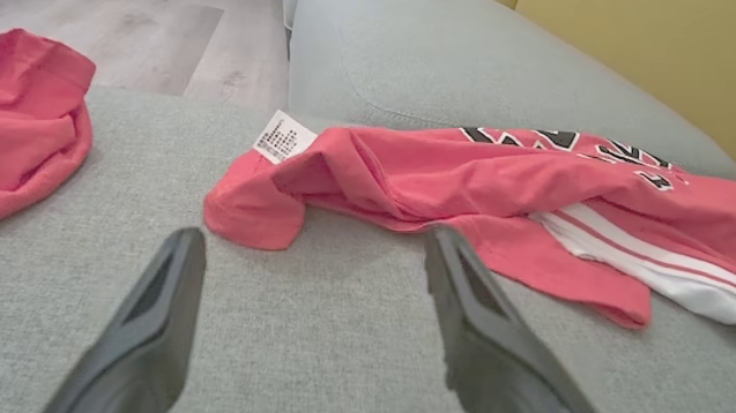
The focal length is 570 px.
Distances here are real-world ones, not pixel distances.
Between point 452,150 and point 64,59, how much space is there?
0.22 metres

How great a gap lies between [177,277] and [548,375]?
5.5 cm

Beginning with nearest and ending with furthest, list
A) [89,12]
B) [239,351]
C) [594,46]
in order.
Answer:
[239,351] < [594,46] < [89,12]

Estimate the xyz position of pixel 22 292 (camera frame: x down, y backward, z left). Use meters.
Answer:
(0.034, -0.211, 0.137)

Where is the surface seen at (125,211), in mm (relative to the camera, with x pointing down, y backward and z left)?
(3, -268, 119)

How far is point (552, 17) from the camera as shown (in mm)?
1429

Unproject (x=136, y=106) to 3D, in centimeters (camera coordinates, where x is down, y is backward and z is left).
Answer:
(-7.2, -39.1, 16.6)

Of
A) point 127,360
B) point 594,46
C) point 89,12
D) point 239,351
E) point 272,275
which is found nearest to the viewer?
point 127,360

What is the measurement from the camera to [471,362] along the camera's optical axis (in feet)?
0.27

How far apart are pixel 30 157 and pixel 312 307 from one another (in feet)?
0.50

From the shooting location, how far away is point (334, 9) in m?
1.07

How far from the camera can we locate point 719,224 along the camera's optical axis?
333 mm

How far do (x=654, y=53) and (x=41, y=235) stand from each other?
1.07 meters

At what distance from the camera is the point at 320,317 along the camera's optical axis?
239 millimetres

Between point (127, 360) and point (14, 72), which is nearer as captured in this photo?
point (127, 360)

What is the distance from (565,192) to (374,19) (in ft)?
2.29

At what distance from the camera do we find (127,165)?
30.8 cm

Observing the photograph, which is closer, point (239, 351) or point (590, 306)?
point (239, 351)

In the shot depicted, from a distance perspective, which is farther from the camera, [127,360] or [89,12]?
[89,12]

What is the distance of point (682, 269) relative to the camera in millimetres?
313

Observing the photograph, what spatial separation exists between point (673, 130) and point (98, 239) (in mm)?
753

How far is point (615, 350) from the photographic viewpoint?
0.27 meters

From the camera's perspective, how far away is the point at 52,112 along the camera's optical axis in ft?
0.93
